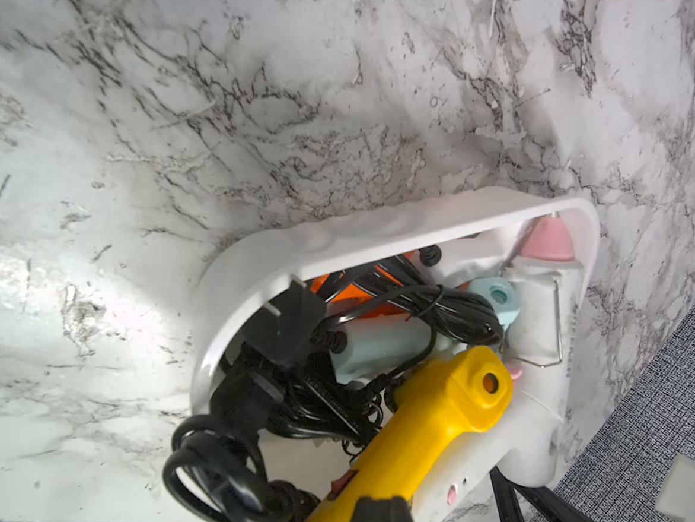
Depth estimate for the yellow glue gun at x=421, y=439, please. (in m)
0.162 meters
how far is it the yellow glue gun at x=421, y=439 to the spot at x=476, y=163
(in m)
0.160 meters
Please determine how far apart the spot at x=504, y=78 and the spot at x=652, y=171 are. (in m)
0.238 meters
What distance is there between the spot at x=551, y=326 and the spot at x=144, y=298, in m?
0.212 meters
